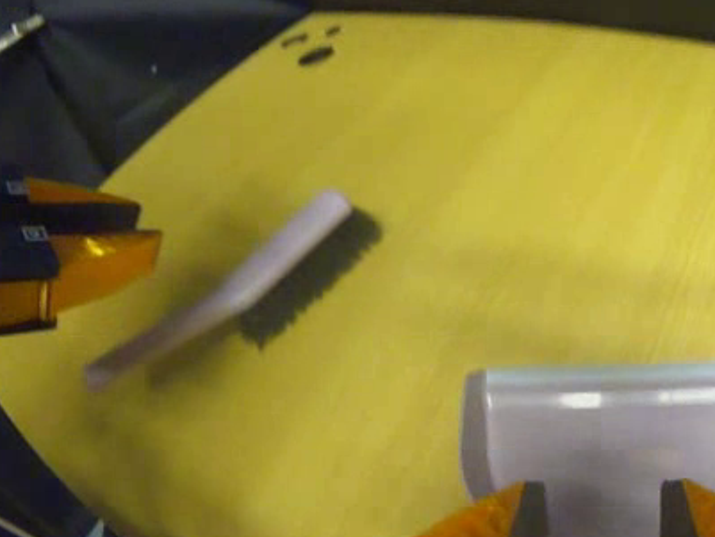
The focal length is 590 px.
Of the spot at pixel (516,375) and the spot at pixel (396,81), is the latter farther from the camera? yes
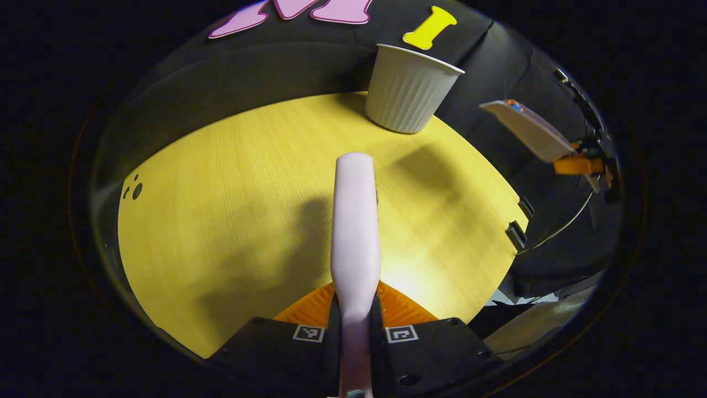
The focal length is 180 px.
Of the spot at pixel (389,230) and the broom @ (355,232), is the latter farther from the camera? no
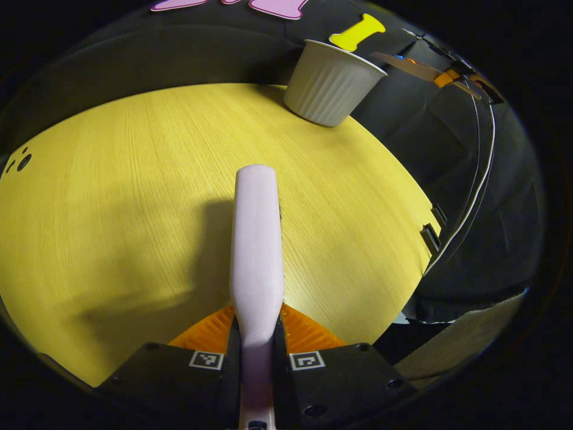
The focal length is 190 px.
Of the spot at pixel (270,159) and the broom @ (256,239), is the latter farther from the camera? no
